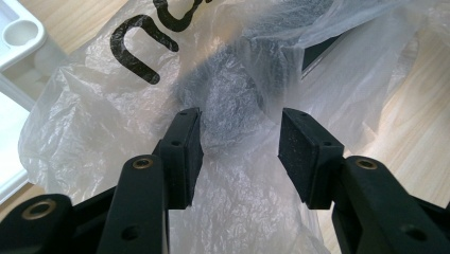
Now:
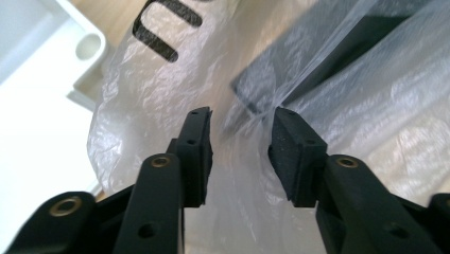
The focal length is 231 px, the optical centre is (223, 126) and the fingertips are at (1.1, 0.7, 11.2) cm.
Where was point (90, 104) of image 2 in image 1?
[19, 94]
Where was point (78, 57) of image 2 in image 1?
[6, 42]
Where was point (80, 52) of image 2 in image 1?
[9, 37]
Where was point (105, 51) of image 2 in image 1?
[42, 40]
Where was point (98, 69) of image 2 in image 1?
[30, 58]
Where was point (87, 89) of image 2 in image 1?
[15, 76]
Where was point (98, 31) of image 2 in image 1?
[35, 19]
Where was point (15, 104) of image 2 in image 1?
out of view
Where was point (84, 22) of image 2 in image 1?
[18, 8]
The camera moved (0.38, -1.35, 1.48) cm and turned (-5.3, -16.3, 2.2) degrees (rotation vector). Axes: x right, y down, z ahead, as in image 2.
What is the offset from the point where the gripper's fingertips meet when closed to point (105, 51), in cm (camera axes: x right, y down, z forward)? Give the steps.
In image 1: (42, 40)
Lens distortion: small
With the camera's turn undone = (42, 40) rotated by (5.3, 16.3, -2.2) degrees = (124, 36)
Shift in x = 124 - 105 = 19 px
Pixels from centre = 124 - 223 = -99 px
Depth = (focal length × move right - pixels from centre × move ahead) / shift = (231 × 0.38 - (-99) × 1.48) / 19 = (87.78 - (-146.52)) / 19 = 234.3 / 19 = 12.3 cm
Right of the camera = (x - centre x) × depth / focal length = (105 - 223) × 12.3 / 231 = -6.3 cm
Down from the camera = (y - centre y) × depth / focal length = (51 - 126) × 12.3 / 231 = -4.0 cm
Offset = (right, down, depth) - fingertips = (-6.3, -4.0, 12.3) - (1.1, 0.7, 11.2) = (-7.4, -4.7, 1.1) cm
Between the fingers? no
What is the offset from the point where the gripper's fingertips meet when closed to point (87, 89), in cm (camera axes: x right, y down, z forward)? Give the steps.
In image 1: (15, 76)
Lens distortion: small
With the camera's turn undone = (15, 76) rotated by (5.3, 16.3, -2.2) degrees = (107, 70)
Shift in x = 107 - 87 = 20 px
Pixels from centre = 107 - 223 = -116 px
Depth = (focal length × move right - pixels from centre × move ahead) / shift = (231 × 0.38 - (-116) × 1.48) / 20 = (87.78 - (-171.68)) / 20 = 259.46 / 20 = 13.0 cm
Right of the camera = (x - centre x) × depth / focal length = (87 - 223) × 13.0 / 231 = -7.7 cm
Down from the camera = (y - centre y) × depth / focal length = (89 - 126) × 13.0 / 231 = -2.1 cm
Offset = (right, down, depth) - fingertips = (-7.7, -2.1, 13.0) - (1.1, 0.7, 11.2) = (-8.8, -2.8, 1.8) cm
Between the fingers? no
